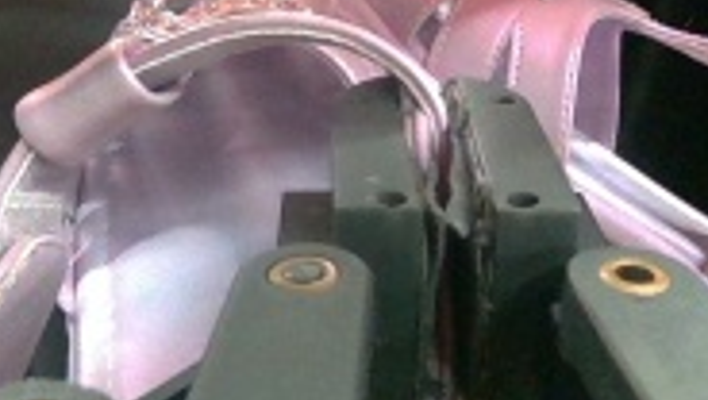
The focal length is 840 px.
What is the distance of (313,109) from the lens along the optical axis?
0.456 ft

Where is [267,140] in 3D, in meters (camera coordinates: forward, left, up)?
(0.139, 0.014, 0.010)

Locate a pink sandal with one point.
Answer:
(190, 178)

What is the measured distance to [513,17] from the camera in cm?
18.4

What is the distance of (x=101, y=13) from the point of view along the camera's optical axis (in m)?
0.252

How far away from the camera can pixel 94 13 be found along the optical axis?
9.87 inches

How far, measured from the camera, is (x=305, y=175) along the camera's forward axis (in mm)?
137

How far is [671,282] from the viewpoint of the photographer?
72mm

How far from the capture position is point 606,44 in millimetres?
194

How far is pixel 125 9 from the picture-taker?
0.843 ft
